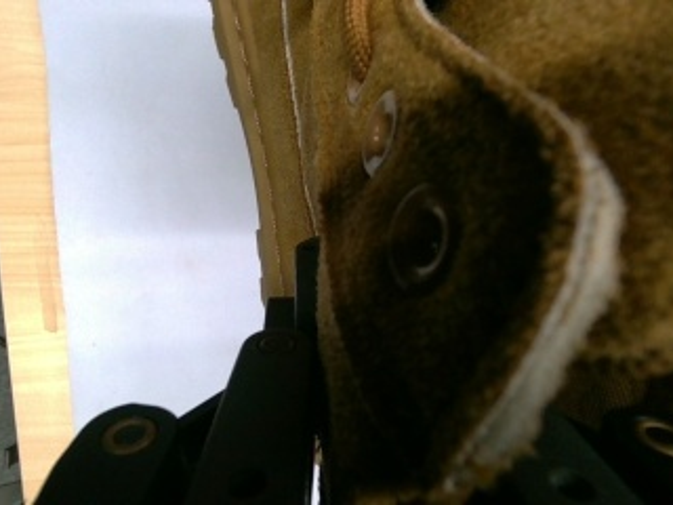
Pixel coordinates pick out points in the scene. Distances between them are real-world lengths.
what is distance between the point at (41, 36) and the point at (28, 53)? about 0.6 inches
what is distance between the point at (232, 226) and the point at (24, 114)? about 6.5 inches
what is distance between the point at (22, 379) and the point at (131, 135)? about 8.1 inches
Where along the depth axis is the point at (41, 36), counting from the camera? about 11.6 inches
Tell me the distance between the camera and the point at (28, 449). about 13.4 inches
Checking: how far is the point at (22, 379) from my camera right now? about 13.1 inches
